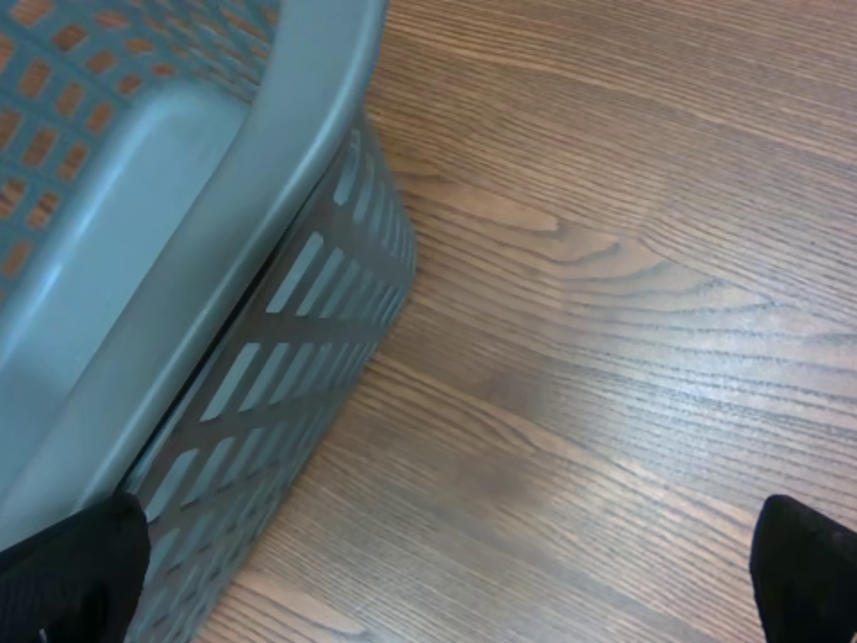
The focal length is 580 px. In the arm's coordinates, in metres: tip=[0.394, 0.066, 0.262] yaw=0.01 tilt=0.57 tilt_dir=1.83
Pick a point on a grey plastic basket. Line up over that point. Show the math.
Grey plastic basket: at (141, 238)
Going straight down, the gripper lands at: (507, 420)
Offset right in the image: about -0.246 m
Offset up in the image: about 0.118 m
Image right, in the arm's axes = (cos(yaw), sin(yaw)) = (cos(0.01), sin(0.01)) = (1.000, 0.010)
Image up, in the arm's axes = (-sin(yaw), cos(yaw)) = (-0.010, 1.000)
Move = offset right * image right + offset up * image up = -0.246 * (1.000, 0.010) + 0.118 * (-0.010, 1.000) = (-0.247, 0.116) m
Goal = tip + move = (0.394, 0.066) + (-0.247, 0.116) = (0.147, 0.182) m
Length of the move = sqrt((-0.247)^2 + 0.116^2) = 0.273 m
Lined up before moving (within 0.02 m)? 0.273 >= 0.02, so no
